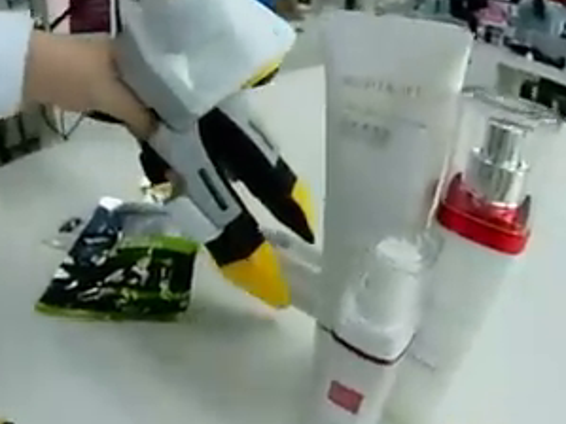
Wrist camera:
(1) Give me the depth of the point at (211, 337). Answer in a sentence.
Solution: It's roughly 24.4 cm from the lens.
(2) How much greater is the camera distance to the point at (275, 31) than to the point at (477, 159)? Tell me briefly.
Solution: About 5.5 cm further away.
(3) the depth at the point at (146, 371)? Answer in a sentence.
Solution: The depth is 21.6 cm.
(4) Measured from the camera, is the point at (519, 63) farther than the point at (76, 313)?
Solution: yes
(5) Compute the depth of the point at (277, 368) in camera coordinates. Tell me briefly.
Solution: Approximately 22.6 cm.
